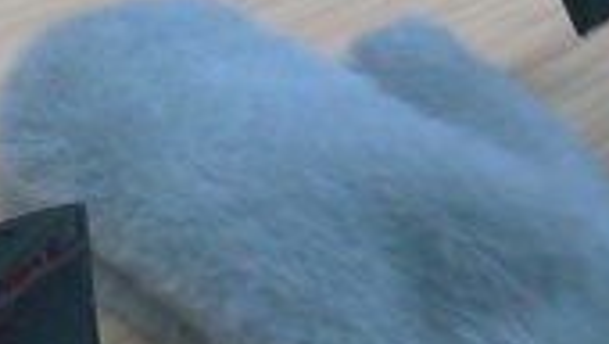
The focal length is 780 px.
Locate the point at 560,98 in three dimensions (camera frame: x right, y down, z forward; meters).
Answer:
(0.096, -0.027, 0.288)

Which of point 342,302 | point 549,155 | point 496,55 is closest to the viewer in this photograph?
point 342,302

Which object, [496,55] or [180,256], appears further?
[496,55]

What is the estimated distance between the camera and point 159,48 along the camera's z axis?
0.174m

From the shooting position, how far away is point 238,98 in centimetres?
15.9

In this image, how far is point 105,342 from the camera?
18.8cm

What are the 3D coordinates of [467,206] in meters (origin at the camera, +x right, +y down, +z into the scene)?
(0.029, 0.006, 0.136)

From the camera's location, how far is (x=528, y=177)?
143mm

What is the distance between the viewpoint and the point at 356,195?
141 millimetres

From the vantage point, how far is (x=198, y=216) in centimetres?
14.2

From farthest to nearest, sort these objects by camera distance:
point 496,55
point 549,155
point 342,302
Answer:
1. point 496,55
2. point 549,155
3. point 342,302

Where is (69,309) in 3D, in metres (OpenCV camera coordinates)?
(-0.026, 0.015, 0.087)

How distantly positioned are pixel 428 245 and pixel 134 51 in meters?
0.078

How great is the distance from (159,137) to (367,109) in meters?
0.042

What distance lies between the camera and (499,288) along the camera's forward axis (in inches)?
5.27

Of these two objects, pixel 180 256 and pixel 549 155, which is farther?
pixel 549 155

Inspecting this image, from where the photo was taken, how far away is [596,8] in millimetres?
216

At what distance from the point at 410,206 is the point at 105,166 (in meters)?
0.059

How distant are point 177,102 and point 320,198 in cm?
3.8

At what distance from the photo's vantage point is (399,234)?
138mm

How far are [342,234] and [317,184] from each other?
0.035ft

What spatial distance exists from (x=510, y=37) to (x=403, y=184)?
0.645ft
